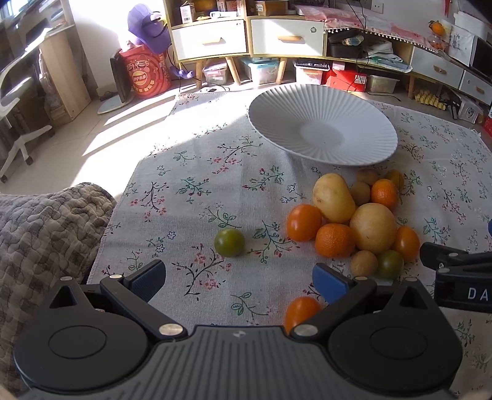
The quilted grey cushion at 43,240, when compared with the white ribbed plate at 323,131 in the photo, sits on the left.
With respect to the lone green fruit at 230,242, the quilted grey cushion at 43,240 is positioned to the left in the frame.
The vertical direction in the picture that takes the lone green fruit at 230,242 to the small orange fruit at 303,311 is down.
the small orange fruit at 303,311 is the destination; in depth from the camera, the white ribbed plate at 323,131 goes closer
